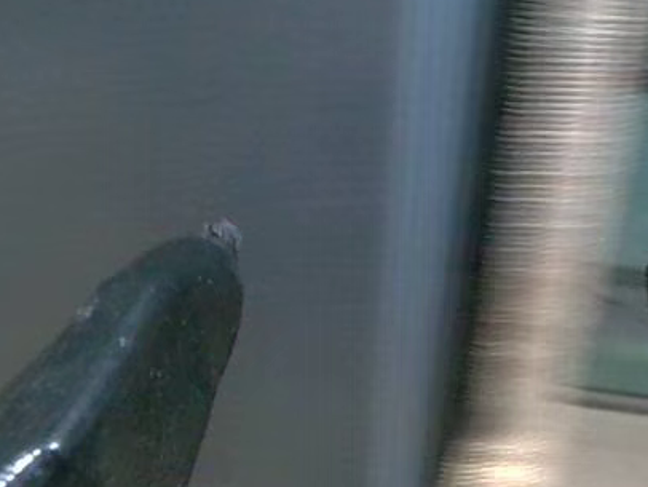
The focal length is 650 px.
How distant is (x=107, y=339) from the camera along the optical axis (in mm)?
70

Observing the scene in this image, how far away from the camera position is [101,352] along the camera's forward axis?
68mm

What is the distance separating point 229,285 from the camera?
91 millimetres

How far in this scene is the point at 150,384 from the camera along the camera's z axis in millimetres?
72

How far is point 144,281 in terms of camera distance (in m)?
0.080

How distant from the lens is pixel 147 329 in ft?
0.240

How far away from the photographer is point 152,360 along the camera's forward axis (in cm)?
7.2
